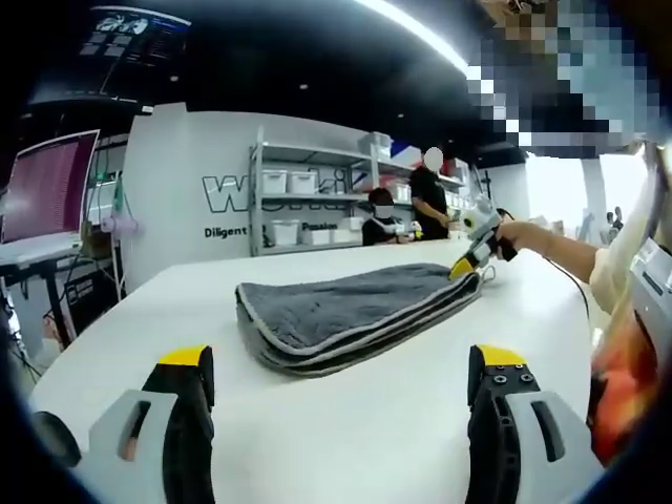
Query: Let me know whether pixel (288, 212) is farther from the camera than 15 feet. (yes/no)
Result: No
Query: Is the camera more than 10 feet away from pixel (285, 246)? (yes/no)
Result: No
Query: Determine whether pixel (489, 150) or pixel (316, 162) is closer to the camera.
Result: pixel (316, 162)
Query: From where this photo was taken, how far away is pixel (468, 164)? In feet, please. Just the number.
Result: 16.3
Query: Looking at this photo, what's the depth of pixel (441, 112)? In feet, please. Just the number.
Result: 9.4
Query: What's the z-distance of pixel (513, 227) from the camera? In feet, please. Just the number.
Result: 1.1
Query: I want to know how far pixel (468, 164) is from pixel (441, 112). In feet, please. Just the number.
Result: 9.1
